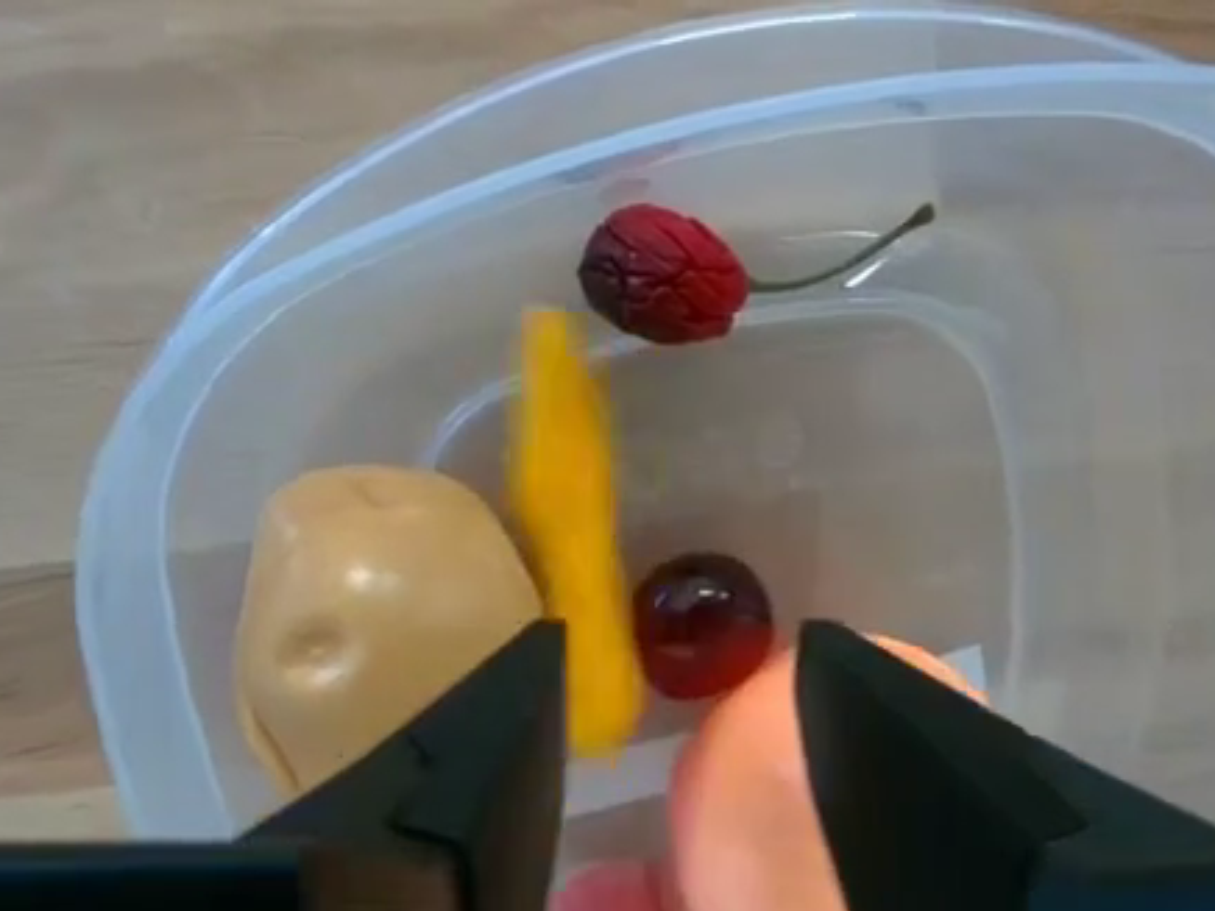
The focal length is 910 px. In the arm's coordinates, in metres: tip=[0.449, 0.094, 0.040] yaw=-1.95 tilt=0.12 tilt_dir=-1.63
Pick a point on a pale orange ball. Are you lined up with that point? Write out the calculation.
Pale orange ball: at (737, 809)
Spot straight below the gripper: (660, 573)
Error right in the image ≈ 0.008 m
Error up in the image ≈ -0.028 m
Image right, in the arm's axes = (cos(yaw), sin(yaw)) = (cos(-1.95), sin(-1.95)) = (-0.370, -0.929)
Image up, in the arm's axes = (-sin(yaw), cos(yaw)) = (0.929, -0.370)
Move = error right × image right + error up × image up = 0.008 × (-0.370, -0.929) + (-0.028) × (0.929, -0.370) = (-0.029, 0.003) m
Goal = tip + move = (0.449, 0.094) + (-0.029, 0.003) = (0.420, 0.097) m
Length of the move = √((-0.029)² + 0.003²) = 0.029 m
Lined up (within 0.02 m)? 0.029 ≥ 0.02, so no
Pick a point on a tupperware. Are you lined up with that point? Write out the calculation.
Tupperware: at (165, 475)
Spot straight below the gripper: (660, 573)
Error right in the image ≈ -0.077 m
Error up in the image ≈ 0.013 m
Image right, in the arm's axes = (cos(yaw), sin(yaw)) = (cos(-1.95), sin(-1.95)) = (-0.370, -0.929)
Image up, in the arm's axes = (-sin(yaw), cos(yaw)) = (0.929, -0.370)
Move = error right × image right + error up × image up = -0.077 × (-0.370, -0.929) + 0.013 × (0.929, -0.370) = (0.041, 0.067) m
Goal = tip + move = (0.449, 0.094) + (0.041, 0.067) = (0.490, 0.161) m
Length of the move = √(0.041² + 0.067²) = 0.079 m
Lined up (within 0.02 m)? 0.079 ≥ 0.02, so no
